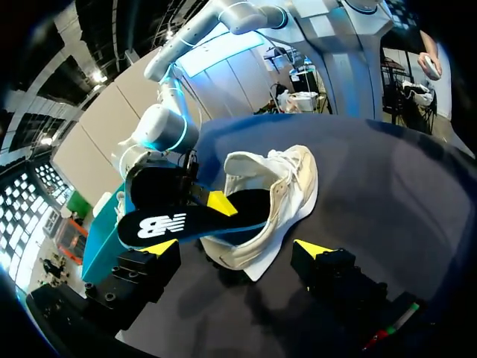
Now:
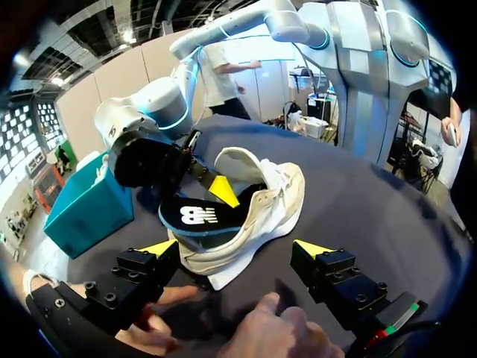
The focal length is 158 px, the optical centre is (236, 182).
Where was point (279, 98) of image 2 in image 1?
[262, 84]
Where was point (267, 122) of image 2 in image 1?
[260, 111]
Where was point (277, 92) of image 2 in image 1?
[259, 79]
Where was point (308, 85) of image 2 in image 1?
[286, 62]
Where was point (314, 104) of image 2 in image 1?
[297, 79]
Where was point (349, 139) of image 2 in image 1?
[340, 102]
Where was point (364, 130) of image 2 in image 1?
[352, 89]
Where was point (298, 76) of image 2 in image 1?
[273, 57]
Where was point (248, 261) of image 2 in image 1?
[278, 248]
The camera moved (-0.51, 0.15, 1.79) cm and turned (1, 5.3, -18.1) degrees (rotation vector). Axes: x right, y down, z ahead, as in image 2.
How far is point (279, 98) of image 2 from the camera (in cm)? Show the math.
Same point in image 1: (262, 84)
Lens distortion: too large to triangulate
Depth ≈ 257.0 cm
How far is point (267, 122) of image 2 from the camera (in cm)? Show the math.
Same point in image 1: (260, 111)
Lens distortion: too large to triangulate
Depth ≈ 276.4 cm
